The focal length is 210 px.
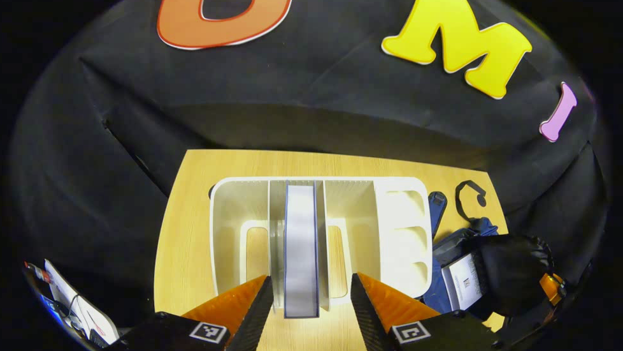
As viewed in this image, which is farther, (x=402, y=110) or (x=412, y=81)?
(x=402, y=110)

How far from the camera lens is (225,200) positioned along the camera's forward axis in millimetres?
293

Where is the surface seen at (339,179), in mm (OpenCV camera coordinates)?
(41, 6, 291)

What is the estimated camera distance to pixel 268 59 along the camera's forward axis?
0.949 feet

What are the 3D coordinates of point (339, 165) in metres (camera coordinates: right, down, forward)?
(0.074, -0.030, 0.526)

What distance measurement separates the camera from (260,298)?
100 millimetres

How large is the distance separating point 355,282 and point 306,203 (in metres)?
0.103

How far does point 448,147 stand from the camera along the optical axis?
1.649 feet

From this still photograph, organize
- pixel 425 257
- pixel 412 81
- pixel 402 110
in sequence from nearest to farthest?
pixel 425 257 → pixel 412 81 → pixel 402 110

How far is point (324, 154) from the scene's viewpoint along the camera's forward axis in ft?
1.769

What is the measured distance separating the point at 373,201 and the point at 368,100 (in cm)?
23.4

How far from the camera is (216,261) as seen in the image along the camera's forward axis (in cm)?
22.9

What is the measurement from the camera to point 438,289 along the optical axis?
0.335 meters

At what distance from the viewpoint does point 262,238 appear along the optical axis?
15.07 inches

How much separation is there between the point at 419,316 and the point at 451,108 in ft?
1.617

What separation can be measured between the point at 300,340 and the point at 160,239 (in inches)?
15.19

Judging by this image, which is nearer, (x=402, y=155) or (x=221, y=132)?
(x=221, y=132)
